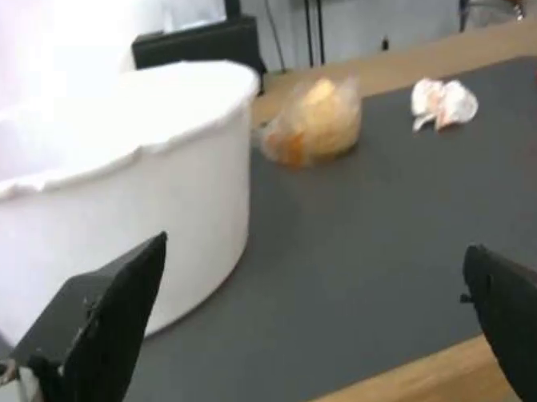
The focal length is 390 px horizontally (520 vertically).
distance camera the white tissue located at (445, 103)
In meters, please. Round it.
about 0.42 m
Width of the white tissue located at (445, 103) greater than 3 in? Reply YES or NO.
NO
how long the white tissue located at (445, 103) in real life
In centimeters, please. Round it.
about 7 cm
